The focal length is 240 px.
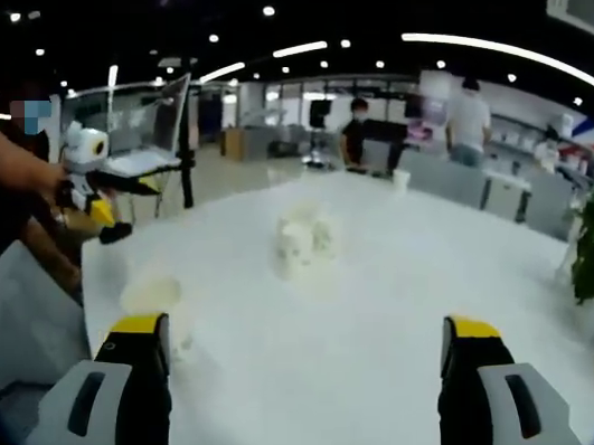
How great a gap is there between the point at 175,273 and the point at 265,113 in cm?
575.1

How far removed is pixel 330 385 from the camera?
8.63 inches

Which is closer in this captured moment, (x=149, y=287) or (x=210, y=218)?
(x=149, y=287)

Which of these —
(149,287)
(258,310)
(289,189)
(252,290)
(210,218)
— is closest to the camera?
(149,287)

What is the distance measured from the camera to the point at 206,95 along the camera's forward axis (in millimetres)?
4984

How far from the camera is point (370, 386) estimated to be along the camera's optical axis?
8.43 inches

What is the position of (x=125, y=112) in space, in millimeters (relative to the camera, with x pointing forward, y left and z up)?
(4228, 4231, 2650)

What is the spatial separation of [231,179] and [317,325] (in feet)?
13.311

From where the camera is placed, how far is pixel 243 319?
0.309m

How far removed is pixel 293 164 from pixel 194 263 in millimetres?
4879

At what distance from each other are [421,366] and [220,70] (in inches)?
255.33

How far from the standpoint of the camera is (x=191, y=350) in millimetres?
247

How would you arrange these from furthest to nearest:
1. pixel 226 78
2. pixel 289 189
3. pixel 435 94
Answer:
pixel 226 78 > pixel 435 94 > pixel 289 189

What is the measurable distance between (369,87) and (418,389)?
234.41 inches

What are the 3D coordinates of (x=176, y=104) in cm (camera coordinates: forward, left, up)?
(54.2, 34.1, 32.7)

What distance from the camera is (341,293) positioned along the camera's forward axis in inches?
14.56

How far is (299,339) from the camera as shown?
0.283 m

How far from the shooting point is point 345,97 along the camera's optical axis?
512.8 cm

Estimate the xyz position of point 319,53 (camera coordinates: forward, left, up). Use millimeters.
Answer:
(4673, -524, 4105)

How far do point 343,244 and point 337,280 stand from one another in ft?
0.432

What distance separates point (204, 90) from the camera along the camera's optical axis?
16.128 ft

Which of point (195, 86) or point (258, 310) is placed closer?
point (258, 310)

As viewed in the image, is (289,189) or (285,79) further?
(285,79)
